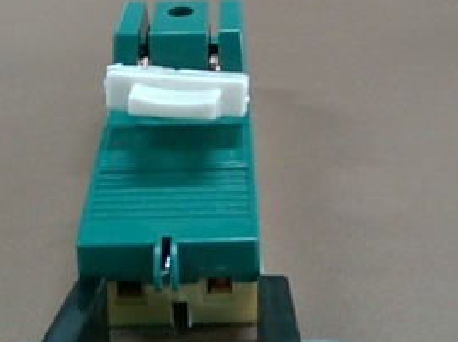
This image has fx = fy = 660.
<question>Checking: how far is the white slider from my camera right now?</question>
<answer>17.2 cm.</answer>
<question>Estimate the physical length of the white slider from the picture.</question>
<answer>3.9 cm.</answer>
